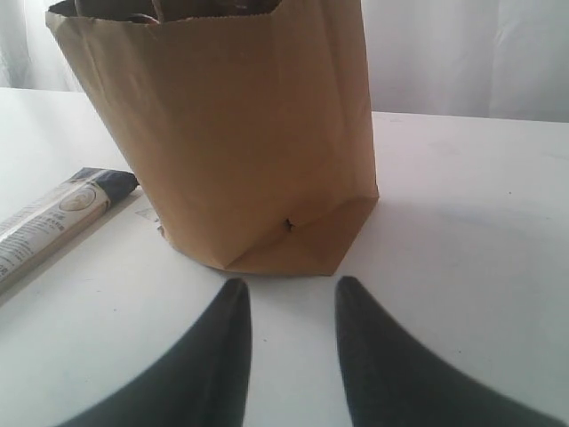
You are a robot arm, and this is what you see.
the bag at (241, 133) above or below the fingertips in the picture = above
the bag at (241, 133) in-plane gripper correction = 3 centimetres to the left / 1 centimetre up
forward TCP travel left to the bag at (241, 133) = 19 centimetres
